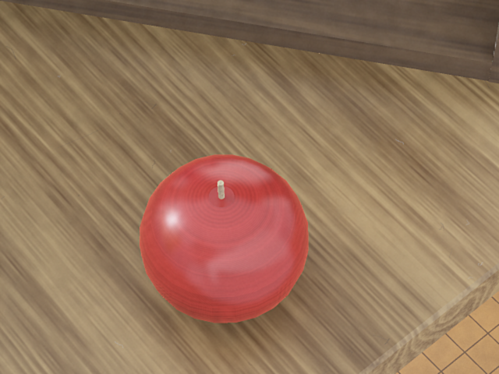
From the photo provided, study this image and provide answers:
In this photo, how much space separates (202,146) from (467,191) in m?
0.128

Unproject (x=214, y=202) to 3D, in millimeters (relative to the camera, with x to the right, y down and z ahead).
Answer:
(-14, 7, 545)

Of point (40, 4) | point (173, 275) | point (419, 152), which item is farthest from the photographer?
point (40, 4)

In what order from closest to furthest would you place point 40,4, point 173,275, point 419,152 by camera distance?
1. point 173,275
2. point 419,152
3. point 40,4

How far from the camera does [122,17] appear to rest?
26.94 inches

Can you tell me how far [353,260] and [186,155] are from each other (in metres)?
0.097

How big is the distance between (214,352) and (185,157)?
0.104 meters

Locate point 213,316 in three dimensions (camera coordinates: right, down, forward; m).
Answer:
(-0.015, 0.054, 0.558)

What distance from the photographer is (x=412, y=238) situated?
0.612m

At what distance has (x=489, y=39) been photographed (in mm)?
657

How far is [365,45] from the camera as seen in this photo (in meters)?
0.660

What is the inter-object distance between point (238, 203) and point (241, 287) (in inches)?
1.34

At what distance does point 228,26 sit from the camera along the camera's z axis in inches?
26.41

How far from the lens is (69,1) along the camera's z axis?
0.683 metres

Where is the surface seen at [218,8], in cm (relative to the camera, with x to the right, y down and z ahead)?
(-1.5, -8.9, 67.1)

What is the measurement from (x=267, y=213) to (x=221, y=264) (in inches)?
1.11

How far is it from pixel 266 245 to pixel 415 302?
0.289 ft

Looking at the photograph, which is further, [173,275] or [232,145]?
[232,145]

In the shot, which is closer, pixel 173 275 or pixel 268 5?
pixel 173 275

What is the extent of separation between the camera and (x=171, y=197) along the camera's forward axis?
0.553 m

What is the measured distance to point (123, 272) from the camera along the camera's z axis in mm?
605

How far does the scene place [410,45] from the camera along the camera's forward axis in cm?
65.6
